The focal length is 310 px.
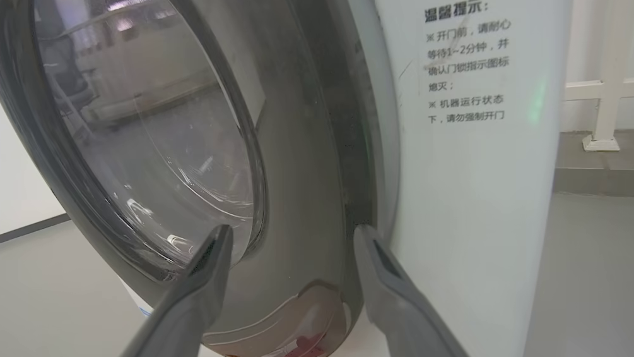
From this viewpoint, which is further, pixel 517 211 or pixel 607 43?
pixel 607 43

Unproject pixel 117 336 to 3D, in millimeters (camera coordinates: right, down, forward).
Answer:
(-506, 400, 700)

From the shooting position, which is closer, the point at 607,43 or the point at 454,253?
the point at 454,253

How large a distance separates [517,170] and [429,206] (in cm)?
4.5

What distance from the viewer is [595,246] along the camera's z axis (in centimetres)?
69.8

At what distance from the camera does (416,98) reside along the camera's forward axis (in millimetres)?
162

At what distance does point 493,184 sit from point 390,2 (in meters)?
0.097

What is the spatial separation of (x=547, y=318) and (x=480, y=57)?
24.23 inches

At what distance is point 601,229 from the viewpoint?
0.742 m

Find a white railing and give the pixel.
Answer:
(615, 84)

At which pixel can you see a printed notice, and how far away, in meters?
(463, 61), 0.145 meters

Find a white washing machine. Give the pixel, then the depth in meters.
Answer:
(467, 210), 0.169 meters

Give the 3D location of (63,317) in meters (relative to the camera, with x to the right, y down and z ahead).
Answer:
(-0.762, 0.414, 0.809)

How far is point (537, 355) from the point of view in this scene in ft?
1.640

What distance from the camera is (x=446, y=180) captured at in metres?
0.169

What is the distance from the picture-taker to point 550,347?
0.509m

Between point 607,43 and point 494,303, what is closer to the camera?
point 494,303

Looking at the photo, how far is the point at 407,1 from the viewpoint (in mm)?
147

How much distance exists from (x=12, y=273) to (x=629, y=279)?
6.476 ft

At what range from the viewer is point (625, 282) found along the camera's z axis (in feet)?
1.980
